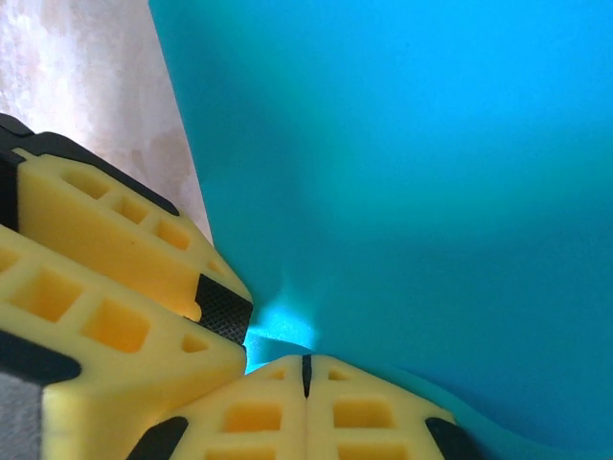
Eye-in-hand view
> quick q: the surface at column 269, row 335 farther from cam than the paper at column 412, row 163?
yes
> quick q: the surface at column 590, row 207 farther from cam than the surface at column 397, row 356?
no
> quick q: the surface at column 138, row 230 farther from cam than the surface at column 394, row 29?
yes
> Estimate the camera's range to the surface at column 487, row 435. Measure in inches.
2.6 in, roughly.
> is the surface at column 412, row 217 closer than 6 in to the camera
yes
